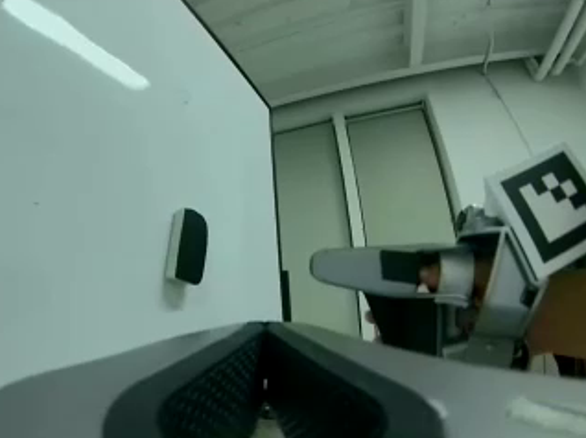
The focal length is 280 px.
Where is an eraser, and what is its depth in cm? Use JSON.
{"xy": [188, 247], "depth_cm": 38.7}
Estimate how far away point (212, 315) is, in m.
0.431
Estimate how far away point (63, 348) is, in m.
0.204
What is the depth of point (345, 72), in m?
2.087
